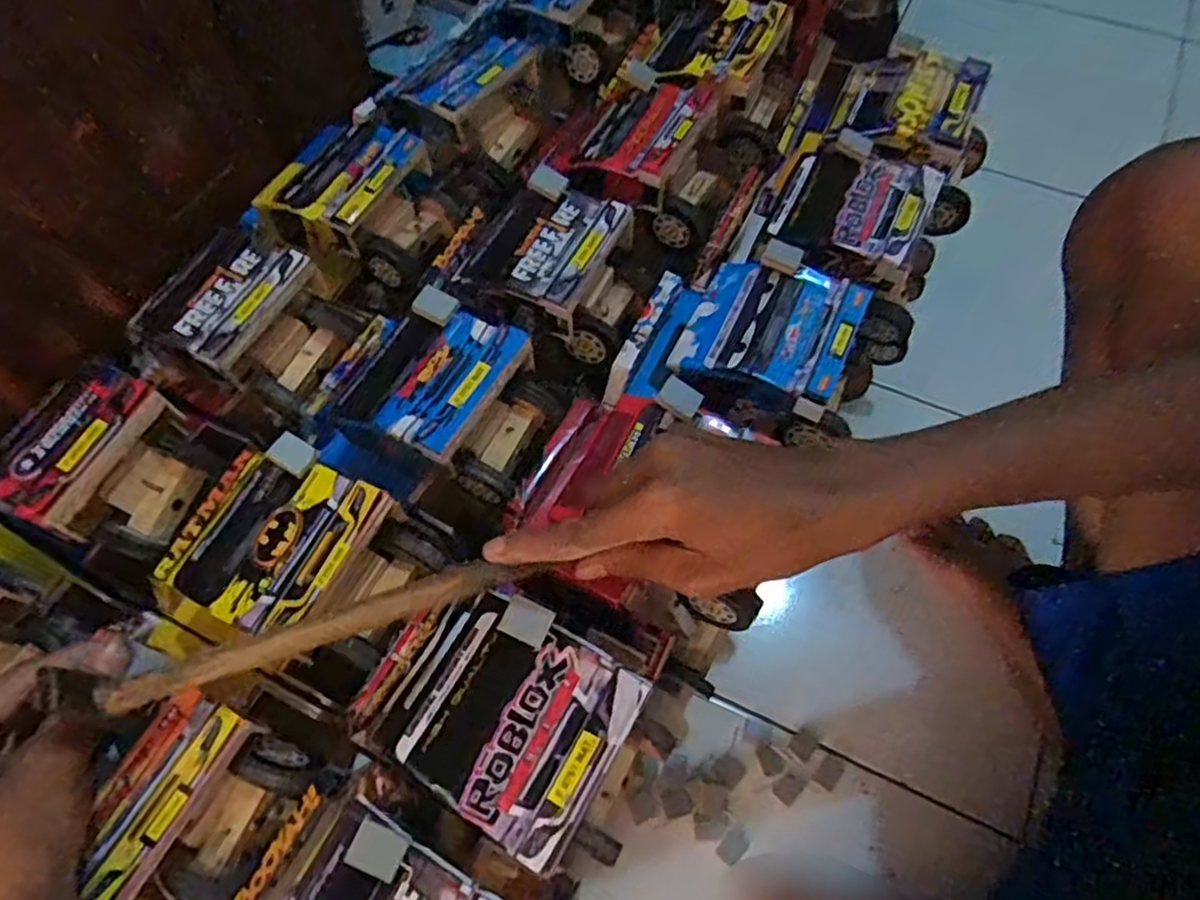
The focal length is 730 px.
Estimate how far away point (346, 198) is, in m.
0.53
